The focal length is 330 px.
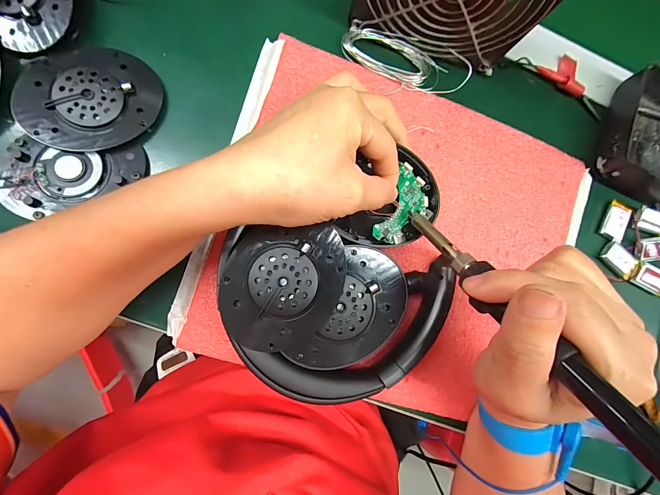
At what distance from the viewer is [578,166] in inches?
10.51

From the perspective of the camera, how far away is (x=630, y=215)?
273mm

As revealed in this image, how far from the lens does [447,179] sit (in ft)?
0.825

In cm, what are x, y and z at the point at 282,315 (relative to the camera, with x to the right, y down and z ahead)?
(-2.9, 4.1, 19.7)

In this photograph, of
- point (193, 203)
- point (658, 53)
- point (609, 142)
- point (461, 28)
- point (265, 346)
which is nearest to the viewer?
point (193, 203)

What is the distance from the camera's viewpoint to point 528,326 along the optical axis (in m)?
0.126

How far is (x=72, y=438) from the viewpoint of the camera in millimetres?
219

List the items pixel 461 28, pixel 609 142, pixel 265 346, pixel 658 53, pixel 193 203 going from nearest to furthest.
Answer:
pixel 193 203, pixel 265 346, pixel 461 28, pixel 609 142, pixel 658 53

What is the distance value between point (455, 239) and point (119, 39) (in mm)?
280

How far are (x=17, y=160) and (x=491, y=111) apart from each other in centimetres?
34.6

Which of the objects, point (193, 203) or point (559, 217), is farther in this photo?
point (559, 217)

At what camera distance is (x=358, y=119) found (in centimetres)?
16.4

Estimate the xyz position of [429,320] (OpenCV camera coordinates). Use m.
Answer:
(0.068, 0.050, 0.223)

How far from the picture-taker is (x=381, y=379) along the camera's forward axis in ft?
0.691

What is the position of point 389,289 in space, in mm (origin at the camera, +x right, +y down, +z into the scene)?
(38, 27, 212)

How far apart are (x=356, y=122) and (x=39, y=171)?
0.671 feet

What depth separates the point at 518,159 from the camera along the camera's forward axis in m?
0.260

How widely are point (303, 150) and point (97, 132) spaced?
15.8 centimetres

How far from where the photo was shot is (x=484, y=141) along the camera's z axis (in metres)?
0.257

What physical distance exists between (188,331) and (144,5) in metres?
0.233

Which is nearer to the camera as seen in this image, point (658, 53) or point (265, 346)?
point (265, 346)

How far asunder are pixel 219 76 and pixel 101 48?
3.02 inches
